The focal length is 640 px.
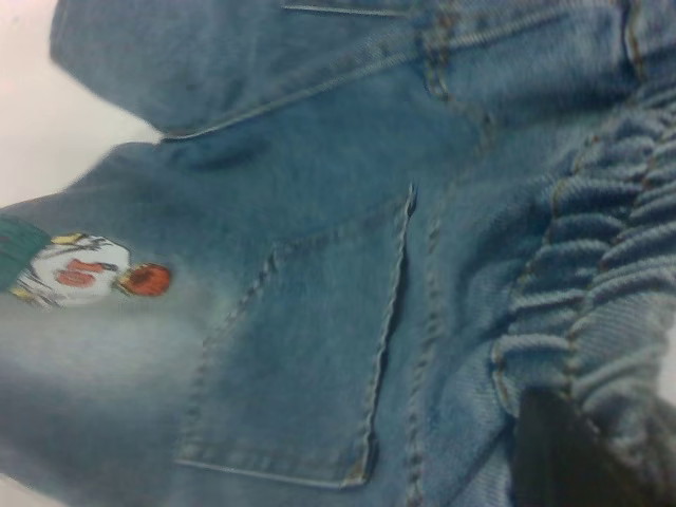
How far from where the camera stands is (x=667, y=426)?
10.7 centimetres

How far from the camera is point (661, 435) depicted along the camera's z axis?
10.8 cm
